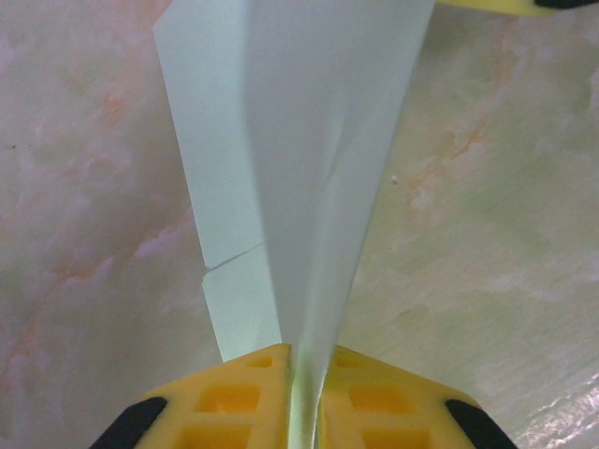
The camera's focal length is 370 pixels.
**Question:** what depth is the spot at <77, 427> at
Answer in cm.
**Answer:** roughly 12.5 cm

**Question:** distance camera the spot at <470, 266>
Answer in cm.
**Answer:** roughly 10.7 cm

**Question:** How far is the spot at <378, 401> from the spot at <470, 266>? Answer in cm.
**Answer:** roughly 5.4 cm

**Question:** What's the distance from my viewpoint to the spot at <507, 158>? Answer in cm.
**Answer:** roughly 10.9 cm

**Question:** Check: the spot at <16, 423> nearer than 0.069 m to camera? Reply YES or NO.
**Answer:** NO

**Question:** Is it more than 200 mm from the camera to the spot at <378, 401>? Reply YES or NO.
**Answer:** NO

